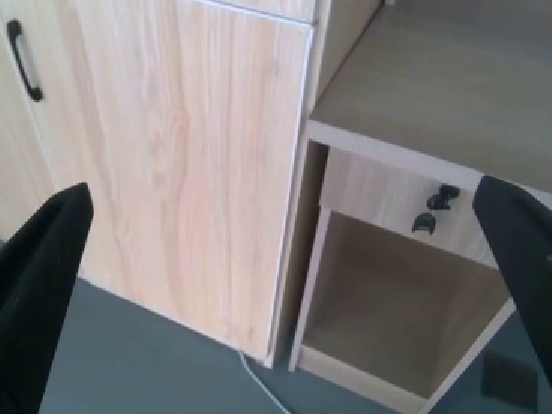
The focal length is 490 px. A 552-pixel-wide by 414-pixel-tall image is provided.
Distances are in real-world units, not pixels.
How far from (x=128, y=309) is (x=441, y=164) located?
0.783 metres

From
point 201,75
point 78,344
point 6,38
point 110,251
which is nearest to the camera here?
point 201,75

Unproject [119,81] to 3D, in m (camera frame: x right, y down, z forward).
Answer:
(-0.193, -0.156, 0.602)

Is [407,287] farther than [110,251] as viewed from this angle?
Yes

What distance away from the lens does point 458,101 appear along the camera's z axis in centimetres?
58.1

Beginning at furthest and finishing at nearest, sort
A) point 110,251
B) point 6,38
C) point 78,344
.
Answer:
point 78,344, point 110,251, point 6,38

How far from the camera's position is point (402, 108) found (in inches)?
22.25

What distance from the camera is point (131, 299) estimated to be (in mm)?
1001

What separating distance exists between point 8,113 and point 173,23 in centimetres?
37.4

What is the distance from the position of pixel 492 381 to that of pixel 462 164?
73.0 centimetres

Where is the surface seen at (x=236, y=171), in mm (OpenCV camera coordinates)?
(-50, -45, 633)

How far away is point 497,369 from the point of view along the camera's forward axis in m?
1.071

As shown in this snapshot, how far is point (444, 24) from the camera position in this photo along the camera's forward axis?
0.694 m

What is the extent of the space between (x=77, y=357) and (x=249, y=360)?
359 mm

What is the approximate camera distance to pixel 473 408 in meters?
1.020

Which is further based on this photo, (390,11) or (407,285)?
(407,285)

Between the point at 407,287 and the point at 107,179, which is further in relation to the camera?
the point at 407,287

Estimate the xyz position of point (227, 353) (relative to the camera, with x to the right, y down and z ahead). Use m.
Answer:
(-0.100, 0.307, 1.023)

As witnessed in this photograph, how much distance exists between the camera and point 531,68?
637 mm

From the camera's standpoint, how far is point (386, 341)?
0.954 metres

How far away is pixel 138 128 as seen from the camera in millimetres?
645

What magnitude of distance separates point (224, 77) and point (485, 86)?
1.016ft

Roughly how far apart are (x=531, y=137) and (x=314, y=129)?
0.753ft
